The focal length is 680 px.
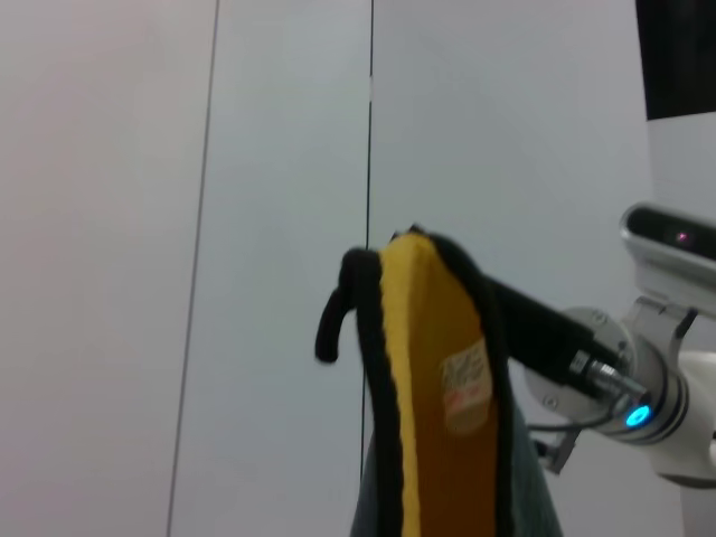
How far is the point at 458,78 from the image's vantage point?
1012mm

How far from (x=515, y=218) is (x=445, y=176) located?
0.384 ft

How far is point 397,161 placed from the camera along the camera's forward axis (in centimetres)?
100.7

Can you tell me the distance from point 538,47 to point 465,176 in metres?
0.213

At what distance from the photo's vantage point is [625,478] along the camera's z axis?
0.848 meters

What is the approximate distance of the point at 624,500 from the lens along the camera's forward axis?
84.3 cm

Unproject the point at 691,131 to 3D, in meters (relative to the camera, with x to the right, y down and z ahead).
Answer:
(0.767, -0.315, 1.548)

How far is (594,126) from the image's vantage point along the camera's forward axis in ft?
3.126

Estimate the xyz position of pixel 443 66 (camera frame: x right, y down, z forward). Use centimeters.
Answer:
(13.8, -30.5, 101.9)

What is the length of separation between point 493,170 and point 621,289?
238 millimetres

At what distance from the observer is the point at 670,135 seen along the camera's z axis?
5.149ft

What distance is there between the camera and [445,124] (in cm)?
100.1

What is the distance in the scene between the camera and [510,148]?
0.976m

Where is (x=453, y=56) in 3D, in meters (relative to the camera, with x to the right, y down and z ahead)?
(0.153, -0.321, 1.020)

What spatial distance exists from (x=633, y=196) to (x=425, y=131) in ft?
0.988

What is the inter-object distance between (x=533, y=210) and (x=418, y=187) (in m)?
0.164

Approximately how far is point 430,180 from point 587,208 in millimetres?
221

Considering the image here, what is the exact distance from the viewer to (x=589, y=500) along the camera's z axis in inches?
33.63
